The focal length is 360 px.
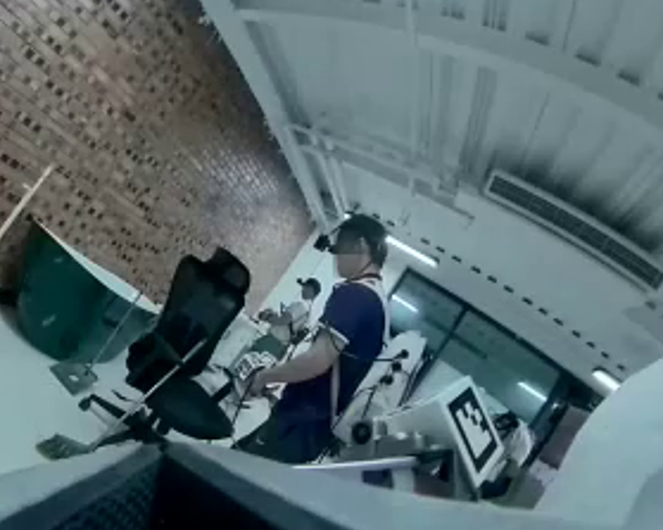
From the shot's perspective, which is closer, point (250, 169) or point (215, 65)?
point (215, 65)

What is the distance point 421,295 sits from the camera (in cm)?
553.8

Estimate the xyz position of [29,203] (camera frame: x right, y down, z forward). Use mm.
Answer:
(-1709, -401, 1573)

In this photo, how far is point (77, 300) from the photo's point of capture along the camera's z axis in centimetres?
160.8

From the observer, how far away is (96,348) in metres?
1.839

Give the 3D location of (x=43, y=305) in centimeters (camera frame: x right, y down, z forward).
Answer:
(-156.2, 23.2, 154.7)

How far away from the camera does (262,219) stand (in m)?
4.169

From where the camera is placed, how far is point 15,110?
50.34 inches

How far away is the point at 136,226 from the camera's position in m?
2.473

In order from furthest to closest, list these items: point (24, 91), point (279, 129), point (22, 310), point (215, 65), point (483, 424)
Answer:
point (279, 129) > point (215, 65) > point (22, 310) > point (24, 91) > point (483, 424)

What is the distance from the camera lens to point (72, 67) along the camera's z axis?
1477mm

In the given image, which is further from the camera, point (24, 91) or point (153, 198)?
point (153, 198)

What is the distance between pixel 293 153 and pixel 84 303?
288.4 centimetres

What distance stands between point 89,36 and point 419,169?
2857mm

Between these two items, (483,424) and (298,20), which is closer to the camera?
(483,424)

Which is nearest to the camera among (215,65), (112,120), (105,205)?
(112,120)

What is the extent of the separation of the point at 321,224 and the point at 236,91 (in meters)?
2.942

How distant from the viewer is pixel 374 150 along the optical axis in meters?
3.735

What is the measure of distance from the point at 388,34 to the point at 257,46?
122.7cm

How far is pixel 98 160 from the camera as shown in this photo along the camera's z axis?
1902mm

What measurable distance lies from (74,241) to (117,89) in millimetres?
1079

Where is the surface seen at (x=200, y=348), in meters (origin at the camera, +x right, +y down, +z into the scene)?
(-0.668, 0.452, 1.807)

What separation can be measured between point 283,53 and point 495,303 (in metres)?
4.122
